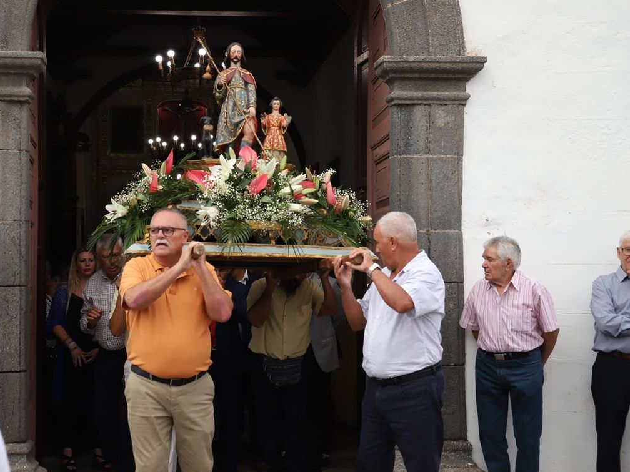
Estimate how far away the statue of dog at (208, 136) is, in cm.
585.2
